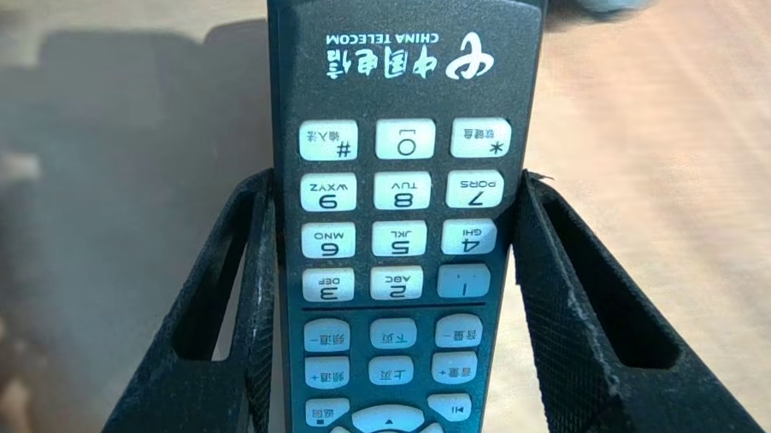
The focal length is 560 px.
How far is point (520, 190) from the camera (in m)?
0.106
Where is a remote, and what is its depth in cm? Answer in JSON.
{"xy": [406, 38], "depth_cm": 9.4}
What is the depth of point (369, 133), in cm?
10.0
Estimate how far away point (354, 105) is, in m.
0.099
